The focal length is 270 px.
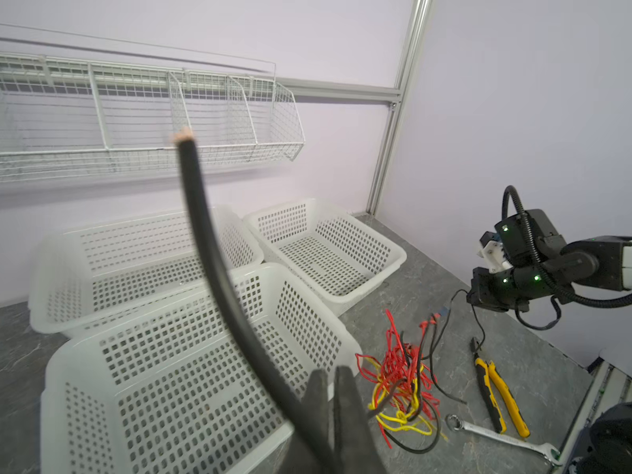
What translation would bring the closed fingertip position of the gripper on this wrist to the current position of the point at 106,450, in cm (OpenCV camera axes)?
(-26.0, 19.6, 24.6)

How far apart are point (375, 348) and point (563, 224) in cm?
50.6

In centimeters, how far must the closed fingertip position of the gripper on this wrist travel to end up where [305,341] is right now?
41.3

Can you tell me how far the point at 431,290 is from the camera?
69.6 centimetres

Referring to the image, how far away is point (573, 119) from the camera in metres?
0.537

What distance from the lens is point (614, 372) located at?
554 millimetres

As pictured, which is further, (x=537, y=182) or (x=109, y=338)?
(x=537, y=182)

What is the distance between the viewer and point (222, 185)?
0.687m

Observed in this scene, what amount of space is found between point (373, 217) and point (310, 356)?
26.61 inches

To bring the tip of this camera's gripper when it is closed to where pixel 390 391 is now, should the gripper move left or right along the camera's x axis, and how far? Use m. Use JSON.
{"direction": "right", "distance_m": 0.124}

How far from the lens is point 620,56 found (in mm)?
469

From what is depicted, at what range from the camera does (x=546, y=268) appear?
37.3 cm

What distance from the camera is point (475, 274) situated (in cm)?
50.4

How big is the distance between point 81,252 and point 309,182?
56.8cm

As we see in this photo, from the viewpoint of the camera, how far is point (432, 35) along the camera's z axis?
0.733m

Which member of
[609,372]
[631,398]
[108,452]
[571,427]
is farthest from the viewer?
[609,372]

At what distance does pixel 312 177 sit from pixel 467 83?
1.579ft

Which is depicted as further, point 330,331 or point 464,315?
point 464,315

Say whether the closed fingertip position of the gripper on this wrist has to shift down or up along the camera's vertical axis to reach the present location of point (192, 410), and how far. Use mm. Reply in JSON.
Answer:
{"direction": "down", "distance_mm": 191}

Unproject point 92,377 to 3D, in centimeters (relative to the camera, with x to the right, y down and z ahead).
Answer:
(-30.6, 18.0, 37.9)

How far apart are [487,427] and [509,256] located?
0.884 ft

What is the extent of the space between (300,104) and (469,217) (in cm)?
56.0

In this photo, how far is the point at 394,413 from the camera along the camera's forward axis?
439 millimetres

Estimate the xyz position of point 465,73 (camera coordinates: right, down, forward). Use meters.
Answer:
(0.399, -0.405, 0.686)

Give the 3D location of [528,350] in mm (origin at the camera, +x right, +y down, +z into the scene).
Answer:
(469, 234, 572)

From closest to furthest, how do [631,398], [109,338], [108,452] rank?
[108,452]
[109,338]
[631,398]

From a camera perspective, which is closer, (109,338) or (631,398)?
(109,338)
